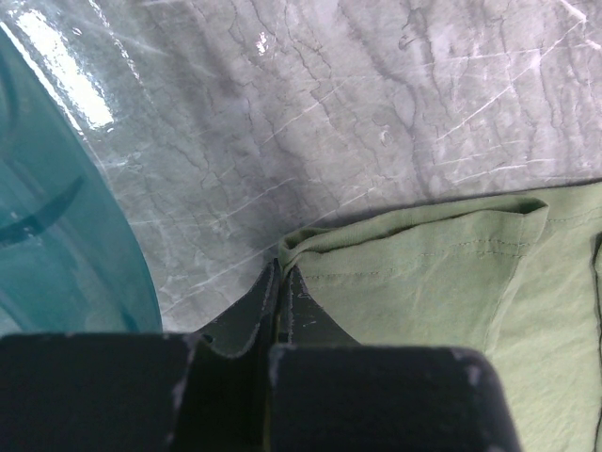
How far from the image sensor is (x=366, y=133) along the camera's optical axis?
143 mm

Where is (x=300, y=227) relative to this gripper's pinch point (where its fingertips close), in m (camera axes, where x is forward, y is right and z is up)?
(0.008, 0.006, 0.018)

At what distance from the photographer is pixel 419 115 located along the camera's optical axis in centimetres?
14.4

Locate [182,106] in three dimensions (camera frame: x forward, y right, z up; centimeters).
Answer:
(12.6, -4.0, 4.2)

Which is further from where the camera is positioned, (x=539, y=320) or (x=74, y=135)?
(x=539, y=320)

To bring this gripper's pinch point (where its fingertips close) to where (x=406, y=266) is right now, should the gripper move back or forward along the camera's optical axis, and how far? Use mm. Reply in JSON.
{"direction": "forward", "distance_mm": 30}

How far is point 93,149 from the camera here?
0.414 feet

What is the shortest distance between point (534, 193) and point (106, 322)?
20.1 centimetres

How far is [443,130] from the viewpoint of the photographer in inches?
5.88

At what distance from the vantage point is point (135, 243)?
0.146m

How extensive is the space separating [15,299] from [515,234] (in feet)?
0.711

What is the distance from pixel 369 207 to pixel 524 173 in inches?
2.97

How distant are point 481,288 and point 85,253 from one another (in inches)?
7.36

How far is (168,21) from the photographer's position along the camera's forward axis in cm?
11.3

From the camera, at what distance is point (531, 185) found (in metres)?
0.172

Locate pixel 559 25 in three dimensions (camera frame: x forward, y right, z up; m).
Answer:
(0.138, 0.098, 0.077)

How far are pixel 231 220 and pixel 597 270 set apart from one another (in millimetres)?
206

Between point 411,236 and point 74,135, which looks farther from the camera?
point 411,236

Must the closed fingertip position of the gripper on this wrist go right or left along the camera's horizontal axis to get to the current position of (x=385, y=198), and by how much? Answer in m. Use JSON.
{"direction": "right", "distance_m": 0.043}

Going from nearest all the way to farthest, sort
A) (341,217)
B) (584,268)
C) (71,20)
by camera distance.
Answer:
(71,20)
(341,217)
(584,268)

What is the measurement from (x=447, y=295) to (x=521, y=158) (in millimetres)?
76

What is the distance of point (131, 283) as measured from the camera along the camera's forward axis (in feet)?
0.498

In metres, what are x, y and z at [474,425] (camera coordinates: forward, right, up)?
(0.029, 0.014, -0.016)

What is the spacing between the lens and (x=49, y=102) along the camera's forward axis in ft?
0.383

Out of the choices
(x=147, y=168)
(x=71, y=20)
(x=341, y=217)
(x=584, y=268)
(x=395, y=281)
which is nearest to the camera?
(x=71, y=20)

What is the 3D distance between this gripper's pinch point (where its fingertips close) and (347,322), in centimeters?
5.6
